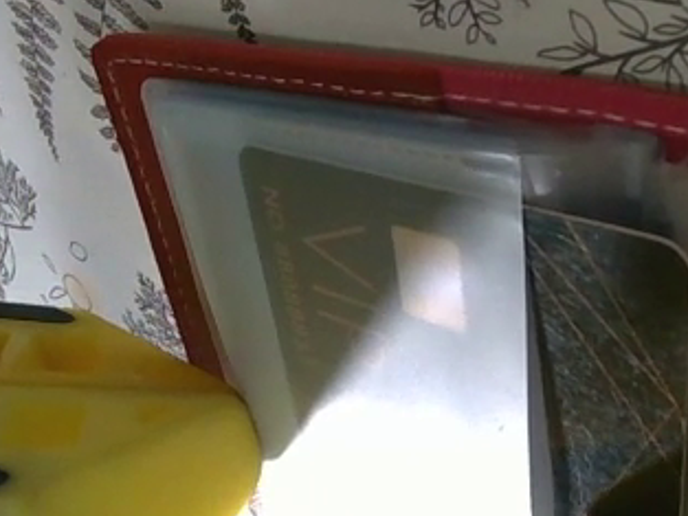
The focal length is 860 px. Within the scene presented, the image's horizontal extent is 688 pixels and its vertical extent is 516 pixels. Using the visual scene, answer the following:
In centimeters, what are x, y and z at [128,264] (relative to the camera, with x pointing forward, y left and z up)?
(16.3, 3.9, -0.1)

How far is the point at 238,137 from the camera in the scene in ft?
0.345

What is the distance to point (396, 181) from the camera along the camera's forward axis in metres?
0.089

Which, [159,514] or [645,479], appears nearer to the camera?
[645,479]

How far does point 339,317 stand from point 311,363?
0.012 m

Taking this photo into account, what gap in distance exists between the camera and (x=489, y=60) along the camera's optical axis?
0.085m

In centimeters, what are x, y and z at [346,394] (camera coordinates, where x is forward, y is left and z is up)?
(11.5, -0.1, -1.8)

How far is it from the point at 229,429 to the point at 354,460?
0.020m

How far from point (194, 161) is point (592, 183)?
58 millimetres

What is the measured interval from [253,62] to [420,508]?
6.3cm

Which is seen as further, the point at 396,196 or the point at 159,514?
the point at 159,514

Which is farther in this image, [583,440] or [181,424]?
[181,424]

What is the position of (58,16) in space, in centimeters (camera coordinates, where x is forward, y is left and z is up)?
(13.9, 4.4, 3.8)

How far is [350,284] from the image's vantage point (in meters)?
0.103

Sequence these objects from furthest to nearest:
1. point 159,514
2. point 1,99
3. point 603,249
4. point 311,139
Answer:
1. point 1,99
2. point 159,514
3. point 311,139
4. point 603,249

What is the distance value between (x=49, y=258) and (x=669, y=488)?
0.142 meters

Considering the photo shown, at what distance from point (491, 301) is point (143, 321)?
9.9cm

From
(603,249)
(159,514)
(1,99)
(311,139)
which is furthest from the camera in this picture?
(1,99)

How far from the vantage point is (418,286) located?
0.310ft

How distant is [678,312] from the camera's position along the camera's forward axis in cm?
7.3

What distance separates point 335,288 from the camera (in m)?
0.105

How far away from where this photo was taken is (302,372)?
0.393ft

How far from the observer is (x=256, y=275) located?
0.116 m
